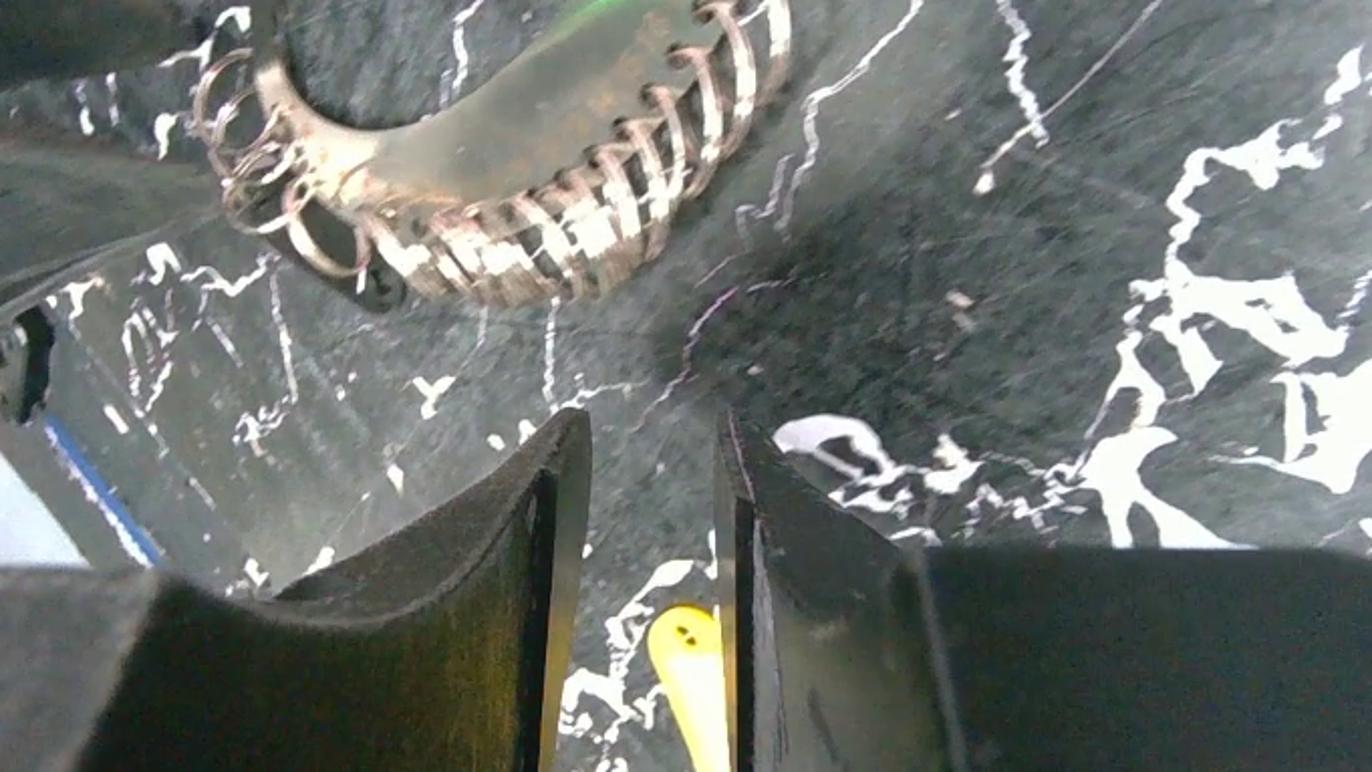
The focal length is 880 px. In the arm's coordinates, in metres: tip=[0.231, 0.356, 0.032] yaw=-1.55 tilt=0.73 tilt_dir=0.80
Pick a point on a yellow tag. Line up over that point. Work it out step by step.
Yellow tag: pixel (681, 631)
Where the gripper would land: (693, 393)
Gap right in the picture ≈ -0.003 m
Gap up in the picture ≈ -0.058 m
Picture right, in the arm's axes = (cos(yaw), sin(yaw)) = (cos(-1.55), sin(-1.55)) = (0.021, -1.000)
Picture up, in the arm's axes = (-sin(yaw), cos(yaw)) = (1.000, 0.021)
Move = gap right × picture right + gap up × picture up = -0.003 × (0.021, -1.000) + (-0.058) × (1.000, 0.021) = (-0.058, 0.002) m
New position = tip + move = (0.231, 0.356) + (-0.058, 0.002) = (0.173, 0.358) m
Length of the move = √((-0.058)² + 0.002²) = 0.058 m
Lined up before moving (within 0.02 m)? 0.058 ≥ 0.02, so no
